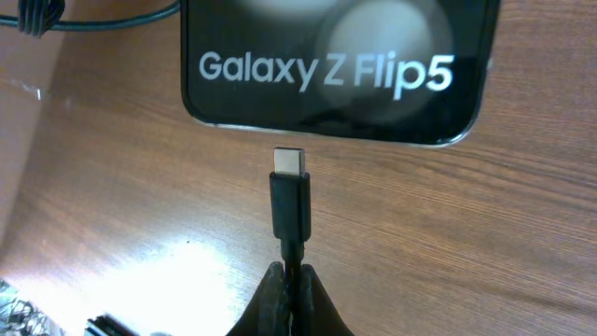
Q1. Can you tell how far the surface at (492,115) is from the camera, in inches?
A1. about 11.3 inches

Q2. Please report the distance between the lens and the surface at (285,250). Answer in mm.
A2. about 94 millimetres

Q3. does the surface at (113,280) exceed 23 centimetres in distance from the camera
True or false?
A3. true

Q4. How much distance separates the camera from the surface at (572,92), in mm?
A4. about 265 millimetres

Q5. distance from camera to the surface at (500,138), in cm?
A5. about 28.2 centimetres

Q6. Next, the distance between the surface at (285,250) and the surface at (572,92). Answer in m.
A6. about 0.315 metres

